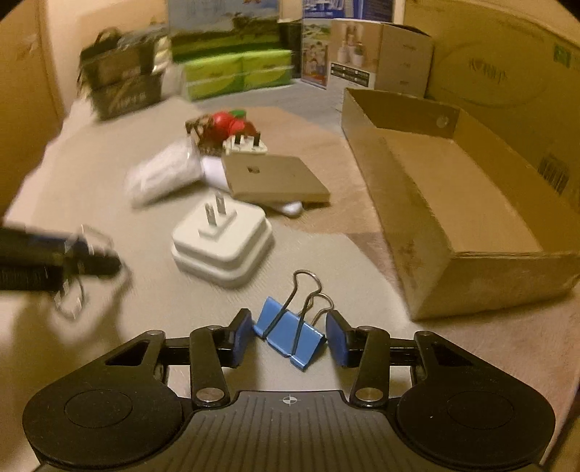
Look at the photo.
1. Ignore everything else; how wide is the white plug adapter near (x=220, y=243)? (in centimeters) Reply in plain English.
Side to side, the width of the white plug adapter near (x=220, y=243) is about 6.7 cm.
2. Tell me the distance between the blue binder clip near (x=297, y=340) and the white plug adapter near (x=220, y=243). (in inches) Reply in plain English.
A string stretched from the blue binder clip near (x=297, y=340) to the white plug adapter near (x=220, y=243) would measure 3.1 in.
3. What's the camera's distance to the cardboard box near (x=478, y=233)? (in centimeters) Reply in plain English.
The estimated depth of the cardboard box near (x=478, y=233) from the camera is 22.8 cm.
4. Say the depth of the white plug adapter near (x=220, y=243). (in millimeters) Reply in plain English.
The white plug adapter near (x=220, y=243) sits 177 mm from the camera.
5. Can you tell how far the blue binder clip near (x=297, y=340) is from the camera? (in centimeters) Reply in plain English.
The z-distance from the camera to the blue binder clip near (x=297, y=340) is 14.9 cm.
